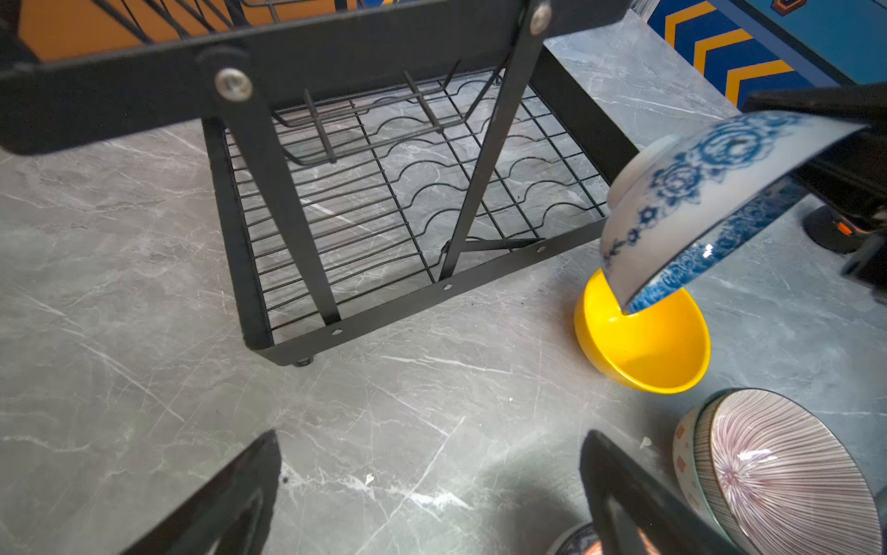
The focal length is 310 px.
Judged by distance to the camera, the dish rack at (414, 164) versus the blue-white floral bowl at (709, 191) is farther.
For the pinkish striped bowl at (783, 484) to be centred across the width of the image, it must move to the left.
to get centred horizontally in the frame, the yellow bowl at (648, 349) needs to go left.
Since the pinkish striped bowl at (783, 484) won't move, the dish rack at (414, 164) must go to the right in the image to meet it.
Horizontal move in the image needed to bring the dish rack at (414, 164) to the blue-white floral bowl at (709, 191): right.
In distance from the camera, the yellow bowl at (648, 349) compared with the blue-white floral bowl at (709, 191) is farther.
